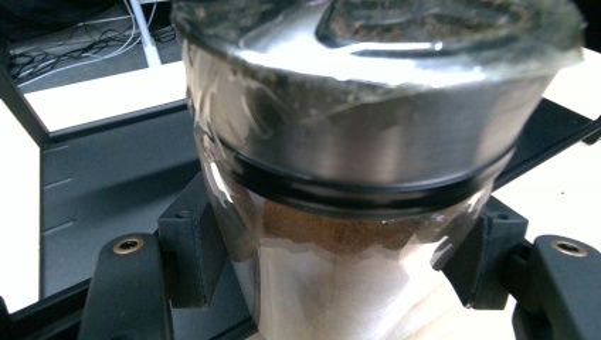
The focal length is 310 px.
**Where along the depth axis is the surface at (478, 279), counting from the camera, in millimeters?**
74

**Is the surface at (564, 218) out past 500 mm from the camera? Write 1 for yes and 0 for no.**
0

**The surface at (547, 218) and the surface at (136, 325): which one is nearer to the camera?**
surface at (136, 325)

